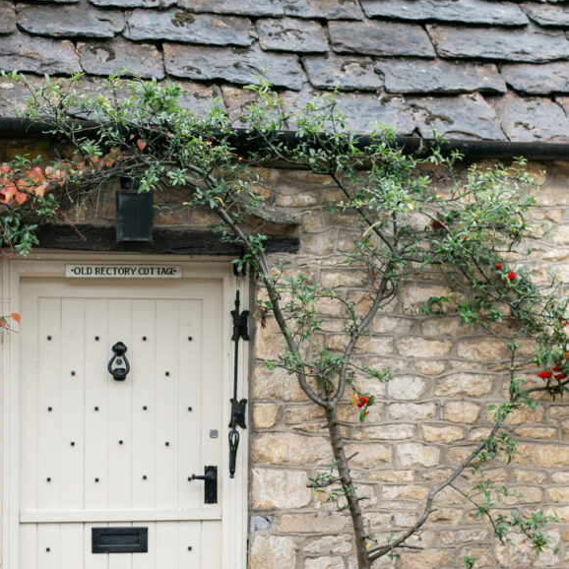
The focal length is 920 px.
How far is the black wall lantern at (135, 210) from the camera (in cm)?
435.9
